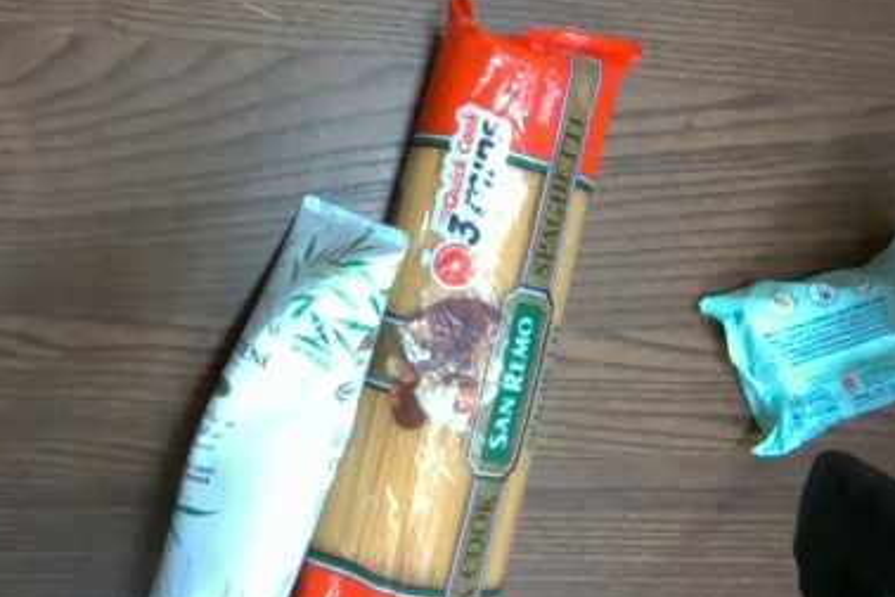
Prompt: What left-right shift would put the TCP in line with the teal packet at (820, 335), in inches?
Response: 8.0 inches right.

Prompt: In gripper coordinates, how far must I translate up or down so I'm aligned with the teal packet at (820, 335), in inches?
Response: 5.1 inches down.

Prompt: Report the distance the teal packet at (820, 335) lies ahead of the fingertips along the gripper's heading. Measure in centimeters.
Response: Around 22.2 centimeters.

